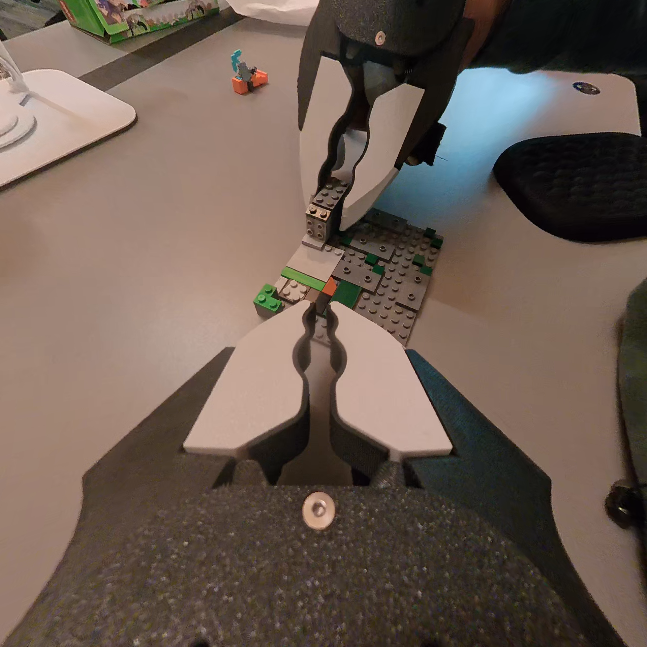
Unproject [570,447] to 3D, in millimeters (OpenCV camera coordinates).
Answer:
(139, 70, 153)

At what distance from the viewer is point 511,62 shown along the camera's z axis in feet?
0.678

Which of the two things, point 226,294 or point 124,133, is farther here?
point 124,133

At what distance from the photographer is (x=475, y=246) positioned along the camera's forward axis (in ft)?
0.728

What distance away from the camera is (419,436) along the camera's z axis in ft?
0.219

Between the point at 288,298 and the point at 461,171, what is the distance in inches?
8.88

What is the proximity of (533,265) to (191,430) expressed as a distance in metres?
0.259

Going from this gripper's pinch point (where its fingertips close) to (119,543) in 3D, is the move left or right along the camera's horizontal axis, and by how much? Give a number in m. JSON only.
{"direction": "left", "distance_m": 0.034}

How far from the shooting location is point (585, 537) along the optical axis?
0.133m

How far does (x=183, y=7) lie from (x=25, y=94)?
0.879ft

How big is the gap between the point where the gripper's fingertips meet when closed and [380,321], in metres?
0.054

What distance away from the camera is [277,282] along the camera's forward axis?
0.188 metres

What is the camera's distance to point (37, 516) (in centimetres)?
12.5

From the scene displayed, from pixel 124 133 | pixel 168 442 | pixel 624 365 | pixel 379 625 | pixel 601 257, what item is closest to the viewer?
pixel 379 625

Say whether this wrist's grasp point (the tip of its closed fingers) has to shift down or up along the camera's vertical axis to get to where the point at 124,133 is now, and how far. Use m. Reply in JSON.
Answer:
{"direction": "up", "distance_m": 0.179}

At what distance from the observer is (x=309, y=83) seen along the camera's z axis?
17.3 cm

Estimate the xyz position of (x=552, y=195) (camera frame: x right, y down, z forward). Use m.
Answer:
(0.193, -0.108, 0.229)

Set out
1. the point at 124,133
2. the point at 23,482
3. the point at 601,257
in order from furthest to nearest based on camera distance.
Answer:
the point at 124,133, the point at 601,257, the point at 23,482

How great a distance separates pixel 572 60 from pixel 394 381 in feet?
0.991

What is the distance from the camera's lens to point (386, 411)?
0.073 m

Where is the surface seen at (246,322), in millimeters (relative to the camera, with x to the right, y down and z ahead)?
(-51, -1, 179)

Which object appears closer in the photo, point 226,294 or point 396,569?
point 396,569

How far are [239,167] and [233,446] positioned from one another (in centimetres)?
26.4

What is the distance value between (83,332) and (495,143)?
0.412 m

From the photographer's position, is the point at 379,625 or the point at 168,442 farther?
the point at 168,442

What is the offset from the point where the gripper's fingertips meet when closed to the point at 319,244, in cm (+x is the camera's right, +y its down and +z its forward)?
(-0.2, -5.0, 5.8)

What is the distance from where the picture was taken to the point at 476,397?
16.3 cm
